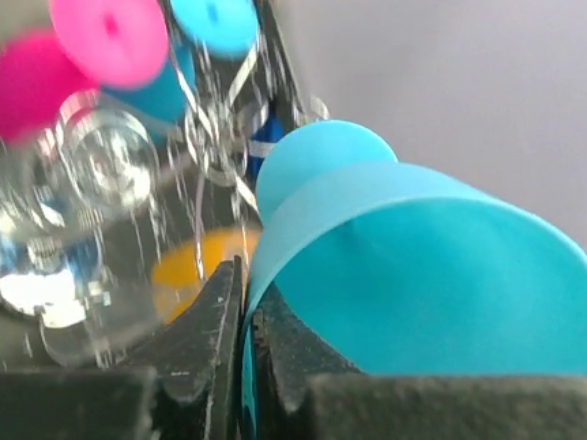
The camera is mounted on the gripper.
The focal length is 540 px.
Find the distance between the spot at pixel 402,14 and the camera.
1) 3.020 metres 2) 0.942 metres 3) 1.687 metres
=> 2) 0.942 metres
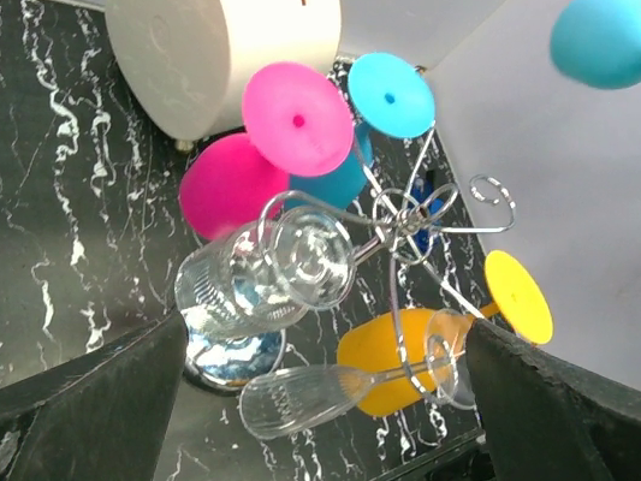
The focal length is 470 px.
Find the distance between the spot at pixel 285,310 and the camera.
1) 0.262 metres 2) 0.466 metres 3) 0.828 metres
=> 1) 0.262 metres
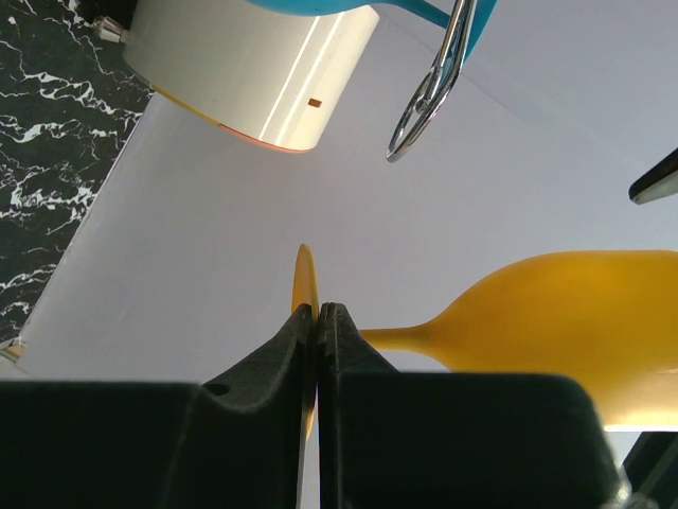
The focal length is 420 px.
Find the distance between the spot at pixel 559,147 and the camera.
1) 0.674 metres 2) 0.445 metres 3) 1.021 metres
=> 1) 0.674 metres
